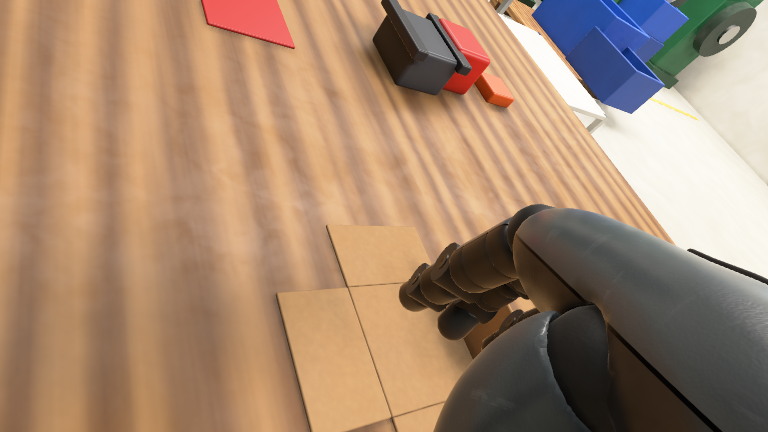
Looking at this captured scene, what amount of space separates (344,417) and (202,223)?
16.5cm

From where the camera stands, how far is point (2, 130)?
29.0 cm

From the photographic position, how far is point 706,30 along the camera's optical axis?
20.187 feet

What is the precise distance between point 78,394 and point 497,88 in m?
0.688

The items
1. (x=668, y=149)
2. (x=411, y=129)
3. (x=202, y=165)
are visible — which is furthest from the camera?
(x=668, y=149)

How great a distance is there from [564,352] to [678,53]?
8.115 metres

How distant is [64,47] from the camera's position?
0.357 meters

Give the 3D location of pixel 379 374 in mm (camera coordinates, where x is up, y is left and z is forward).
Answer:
(-112, 3, 325)

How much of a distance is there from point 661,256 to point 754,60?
29.494 feet

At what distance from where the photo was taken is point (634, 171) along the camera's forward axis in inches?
143.58

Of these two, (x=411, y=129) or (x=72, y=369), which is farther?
(x=411, y=129)

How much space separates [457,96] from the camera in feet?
2.298

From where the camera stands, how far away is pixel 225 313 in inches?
11.61

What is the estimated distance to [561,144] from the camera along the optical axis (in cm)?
81.5

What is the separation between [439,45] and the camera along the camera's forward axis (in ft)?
2.028

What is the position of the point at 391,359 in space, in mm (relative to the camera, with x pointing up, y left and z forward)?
(-106, -6, 338)

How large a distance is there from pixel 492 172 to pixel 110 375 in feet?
1.604

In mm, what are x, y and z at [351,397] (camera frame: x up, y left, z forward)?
(-120, 21, 303)

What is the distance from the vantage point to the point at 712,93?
7236 millimetres

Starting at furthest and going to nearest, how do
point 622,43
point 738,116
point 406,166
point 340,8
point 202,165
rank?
1. point 738,116
2. point 622,43
3. point 340,8
4. point 406,166
5. point 202,165

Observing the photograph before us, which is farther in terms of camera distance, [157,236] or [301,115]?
[301,115]

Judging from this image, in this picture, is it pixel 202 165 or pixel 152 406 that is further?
pixel 202 165

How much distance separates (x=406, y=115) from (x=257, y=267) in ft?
1.059
